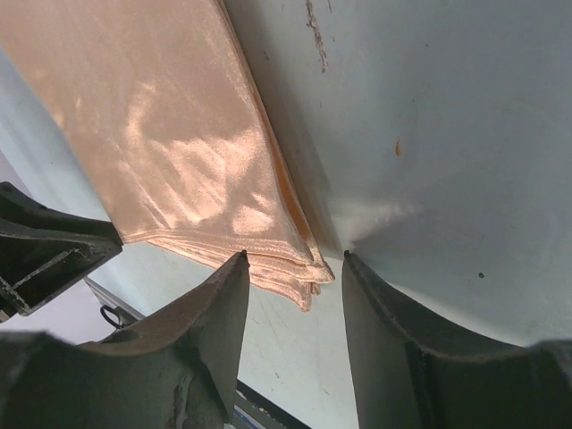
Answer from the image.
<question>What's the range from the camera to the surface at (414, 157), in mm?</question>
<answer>105 mm</answer>
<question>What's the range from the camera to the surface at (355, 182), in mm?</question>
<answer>126 mm</answer>
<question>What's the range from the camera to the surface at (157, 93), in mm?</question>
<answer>177 mm</answer>
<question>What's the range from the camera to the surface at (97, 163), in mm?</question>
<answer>290 mm</answer>
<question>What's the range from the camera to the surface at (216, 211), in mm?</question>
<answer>195 mm</answer>
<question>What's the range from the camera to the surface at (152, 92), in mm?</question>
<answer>180 mm</answer>
